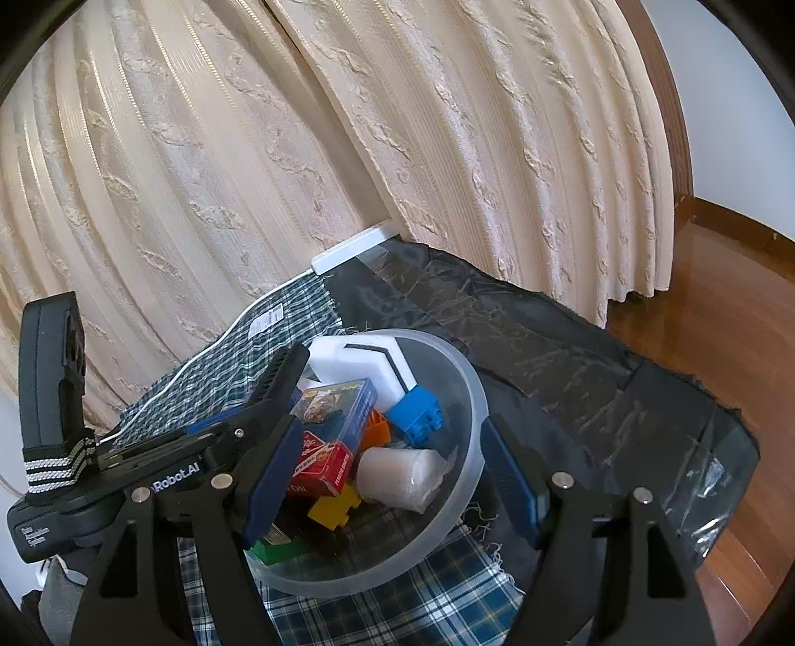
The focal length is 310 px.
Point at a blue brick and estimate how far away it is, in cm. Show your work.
Pixel: (418, 415)
Edges: (402, 433), (437, 399)
Size in the image = sqrt((437 - 402)**2 + (433 - 399)**2) = 49 px
Real size ~ 3.2 cm
Depth = focal length * real size / size in the image = 310 * 3.2 / 49 = 20.2 cm
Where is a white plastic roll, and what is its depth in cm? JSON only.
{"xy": [398, 477], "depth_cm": 15.6}
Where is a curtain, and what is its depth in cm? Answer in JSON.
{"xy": [298, 148], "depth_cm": 48.1}
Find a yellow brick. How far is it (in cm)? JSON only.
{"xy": [333, 512], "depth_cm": 16.2}
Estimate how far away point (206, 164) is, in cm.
40.9
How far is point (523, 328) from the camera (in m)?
0.247
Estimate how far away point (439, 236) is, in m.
0.626
